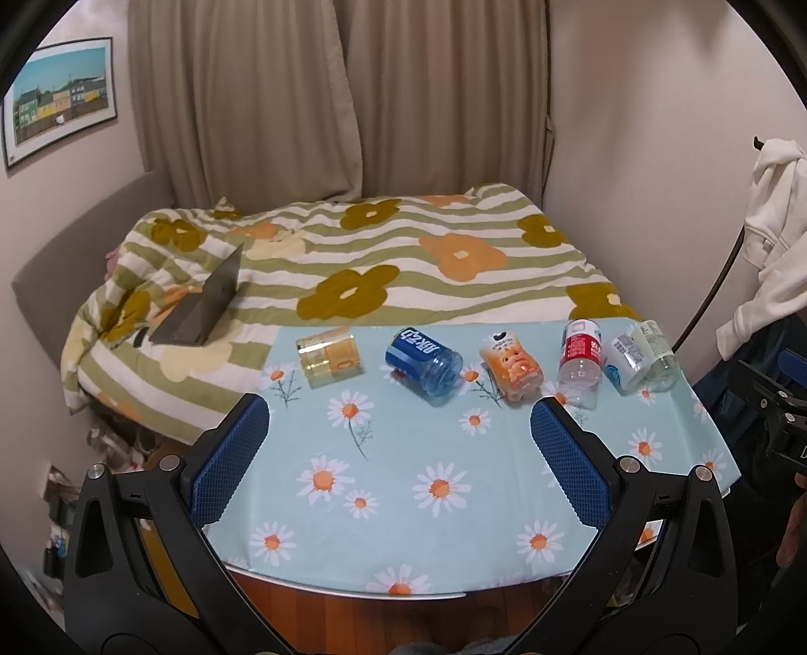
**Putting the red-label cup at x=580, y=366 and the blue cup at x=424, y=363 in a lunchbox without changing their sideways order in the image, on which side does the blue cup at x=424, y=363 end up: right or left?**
left

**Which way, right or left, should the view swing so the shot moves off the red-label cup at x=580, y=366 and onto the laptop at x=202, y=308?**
left

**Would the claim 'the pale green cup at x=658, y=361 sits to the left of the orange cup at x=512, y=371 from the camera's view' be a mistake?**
yes

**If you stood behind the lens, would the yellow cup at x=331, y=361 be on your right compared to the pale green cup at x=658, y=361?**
no

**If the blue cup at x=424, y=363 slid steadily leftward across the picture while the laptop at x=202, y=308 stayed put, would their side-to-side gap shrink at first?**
yes

